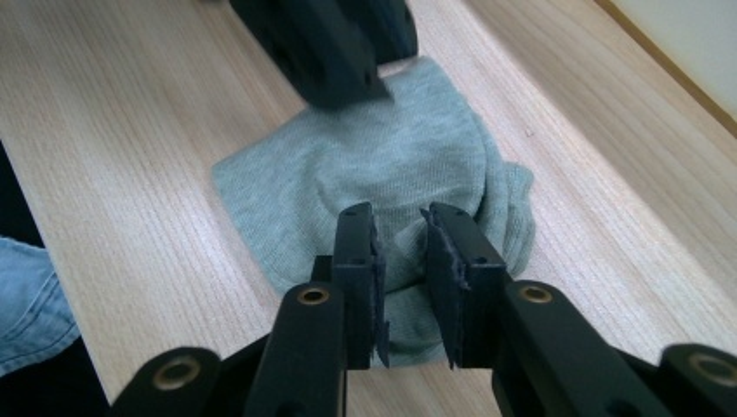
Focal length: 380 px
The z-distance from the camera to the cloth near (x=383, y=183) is 96 mm.
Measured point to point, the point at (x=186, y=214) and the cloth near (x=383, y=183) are 72 mm apart.
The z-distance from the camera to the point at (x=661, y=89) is 137 mm.
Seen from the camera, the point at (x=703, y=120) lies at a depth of 134 mm.
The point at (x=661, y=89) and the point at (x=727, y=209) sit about 47 mm from each other.
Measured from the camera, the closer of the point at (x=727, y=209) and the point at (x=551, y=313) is the point at (x=551, y=313).
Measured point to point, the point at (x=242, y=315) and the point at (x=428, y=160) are 74 mm apart.
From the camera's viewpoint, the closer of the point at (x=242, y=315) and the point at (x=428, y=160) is the point at (x=428, y=160).
